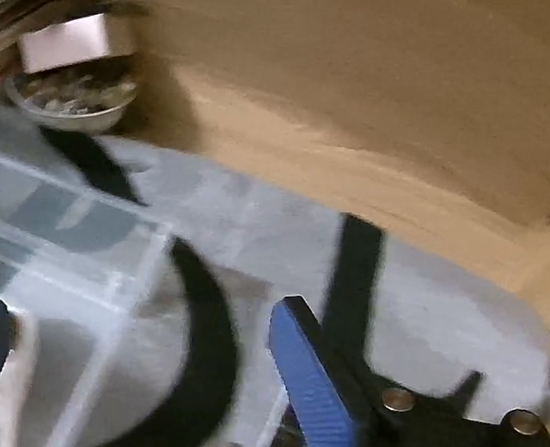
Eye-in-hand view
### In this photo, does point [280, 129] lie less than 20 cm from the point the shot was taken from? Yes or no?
No.

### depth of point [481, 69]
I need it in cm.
35.3 cm.

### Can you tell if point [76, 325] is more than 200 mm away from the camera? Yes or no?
Yes.

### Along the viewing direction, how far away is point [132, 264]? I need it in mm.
264 mm.

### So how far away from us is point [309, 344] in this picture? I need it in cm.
10.1 cm.

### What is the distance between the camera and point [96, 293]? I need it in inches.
10.9 in.

